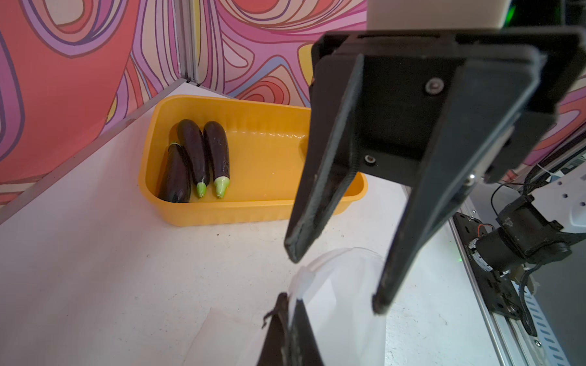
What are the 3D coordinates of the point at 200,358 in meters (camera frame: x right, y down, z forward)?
(-0.101, 0.179, 0.234)

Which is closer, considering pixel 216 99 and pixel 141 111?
pixel 216 99

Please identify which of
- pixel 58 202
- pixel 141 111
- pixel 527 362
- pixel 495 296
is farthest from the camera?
pixel 141 111

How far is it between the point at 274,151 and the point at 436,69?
0.404 metres

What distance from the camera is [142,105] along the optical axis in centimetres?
48.5

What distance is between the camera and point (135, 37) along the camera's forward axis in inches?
16.75

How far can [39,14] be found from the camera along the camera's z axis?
0.903 feet

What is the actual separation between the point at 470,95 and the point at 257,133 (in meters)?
0.449

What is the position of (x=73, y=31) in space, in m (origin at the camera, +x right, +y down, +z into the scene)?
(-0.330, -0.213, 0.318)

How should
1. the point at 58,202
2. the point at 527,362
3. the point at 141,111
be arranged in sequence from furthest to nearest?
1. the point at 141,111
2. the point at 527,362
3. the point at 58,202

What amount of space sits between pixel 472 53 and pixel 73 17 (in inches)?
19.32

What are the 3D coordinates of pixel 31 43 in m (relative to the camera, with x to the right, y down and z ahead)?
(-0.342, -0.171, 0.276)

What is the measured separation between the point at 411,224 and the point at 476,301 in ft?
1.474

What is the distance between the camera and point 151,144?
0.319 metres

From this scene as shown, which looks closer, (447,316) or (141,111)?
(447,316)

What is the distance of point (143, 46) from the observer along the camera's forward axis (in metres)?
0.449

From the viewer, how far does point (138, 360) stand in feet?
0.721

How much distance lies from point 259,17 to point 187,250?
500 millimetres

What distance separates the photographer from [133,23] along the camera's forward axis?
41.2cm

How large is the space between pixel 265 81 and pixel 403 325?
1.927 ft

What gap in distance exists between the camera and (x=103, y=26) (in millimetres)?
358

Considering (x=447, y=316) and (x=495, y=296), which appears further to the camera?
(x=495, y=296)

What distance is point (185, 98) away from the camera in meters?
0.404
